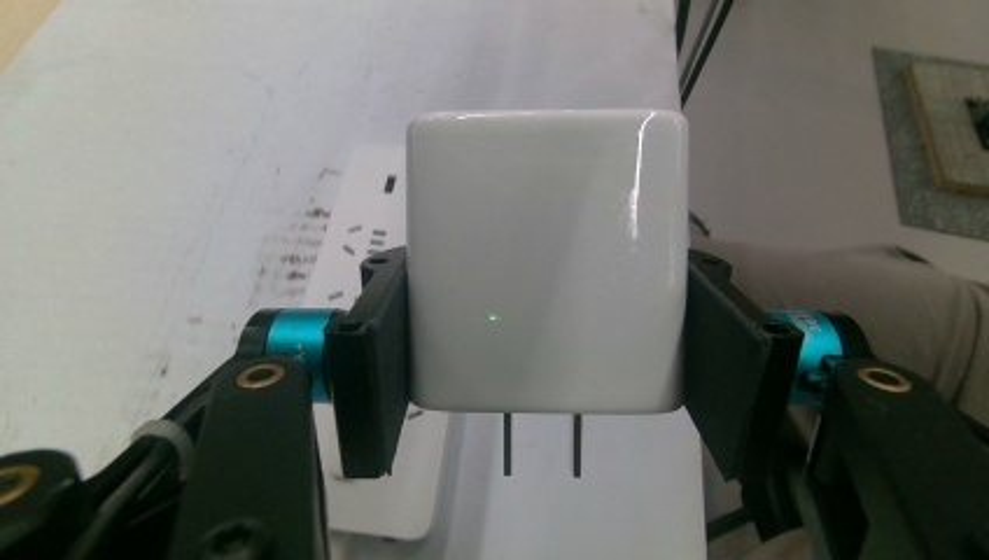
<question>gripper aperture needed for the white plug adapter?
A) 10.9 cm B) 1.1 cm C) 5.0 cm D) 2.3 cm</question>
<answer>C</answer>
